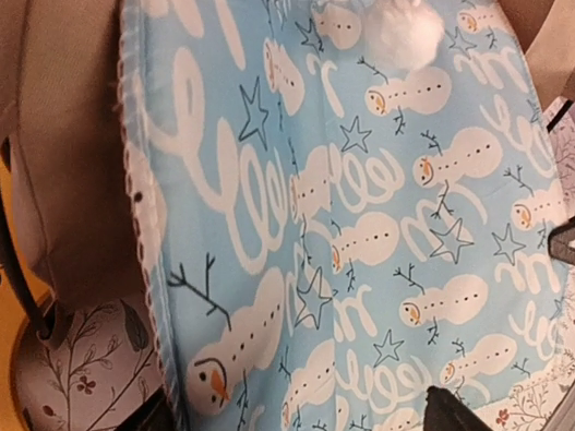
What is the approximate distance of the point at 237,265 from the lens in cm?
9.9

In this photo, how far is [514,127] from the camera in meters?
0.21

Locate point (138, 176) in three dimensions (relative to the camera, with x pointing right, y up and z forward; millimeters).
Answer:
(-31, 8, 74)

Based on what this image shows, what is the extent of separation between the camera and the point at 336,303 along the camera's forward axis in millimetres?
212

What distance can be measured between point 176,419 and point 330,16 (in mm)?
230

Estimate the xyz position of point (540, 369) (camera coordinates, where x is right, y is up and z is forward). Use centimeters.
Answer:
(19.4, -11.9, 22.3)

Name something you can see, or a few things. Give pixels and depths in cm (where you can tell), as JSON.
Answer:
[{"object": "blue snowman mat", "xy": [338, 239], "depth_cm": 22.1}, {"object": "white pom-pom", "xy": [404, 33], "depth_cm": 21.8}, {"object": "floral counter", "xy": [78, 370], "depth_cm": 19.6}, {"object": "black pole", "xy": [6, 249]}, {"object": "beige tent", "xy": [67, 151]}]

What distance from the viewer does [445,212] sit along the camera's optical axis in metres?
0.23

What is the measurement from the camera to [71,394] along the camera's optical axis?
18.9 centimetres

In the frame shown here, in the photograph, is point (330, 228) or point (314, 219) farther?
point (330, 228)

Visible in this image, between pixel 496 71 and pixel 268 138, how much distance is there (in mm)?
193

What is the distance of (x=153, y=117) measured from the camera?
7.5cm

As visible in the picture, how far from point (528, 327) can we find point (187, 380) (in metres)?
0.24

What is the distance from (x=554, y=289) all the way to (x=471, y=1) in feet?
0.72

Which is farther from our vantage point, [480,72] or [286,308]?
[480,72]

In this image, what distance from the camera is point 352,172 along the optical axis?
22.8cm

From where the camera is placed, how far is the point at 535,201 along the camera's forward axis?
8.35 inches

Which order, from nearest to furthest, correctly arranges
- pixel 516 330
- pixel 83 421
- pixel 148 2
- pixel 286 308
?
pixel 148 2 < pixel 286 308 < pixel 83 421 < pixel 516 330
